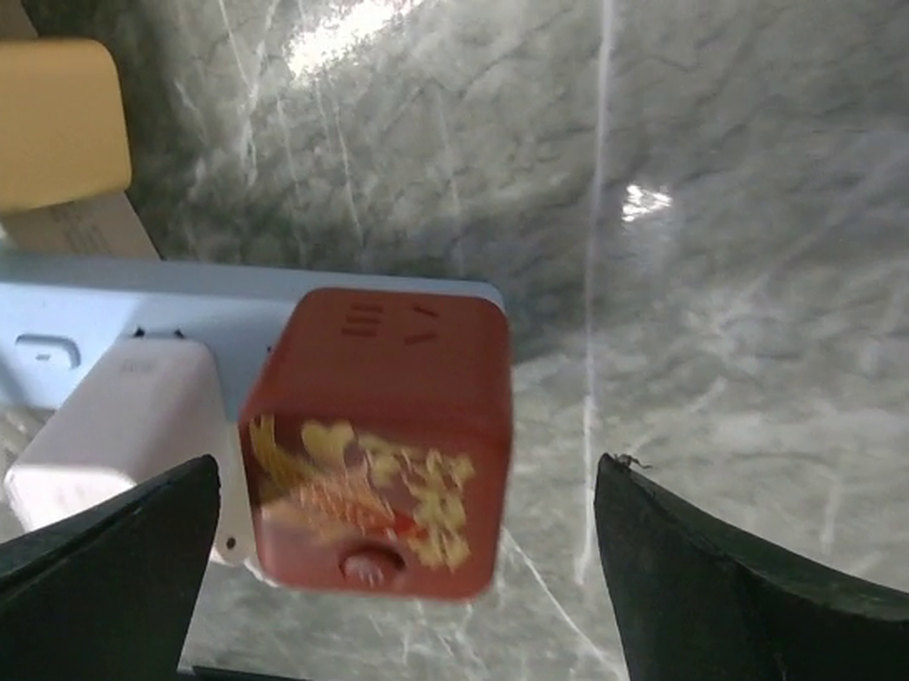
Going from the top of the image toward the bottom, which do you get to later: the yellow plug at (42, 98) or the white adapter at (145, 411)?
The white adapter
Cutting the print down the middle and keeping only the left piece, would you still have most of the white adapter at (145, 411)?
Yes
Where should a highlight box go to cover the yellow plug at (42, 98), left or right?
Left
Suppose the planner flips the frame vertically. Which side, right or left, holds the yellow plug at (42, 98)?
Left
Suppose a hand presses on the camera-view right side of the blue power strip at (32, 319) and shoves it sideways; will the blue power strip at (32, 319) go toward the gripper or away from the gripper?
Away from the gripper
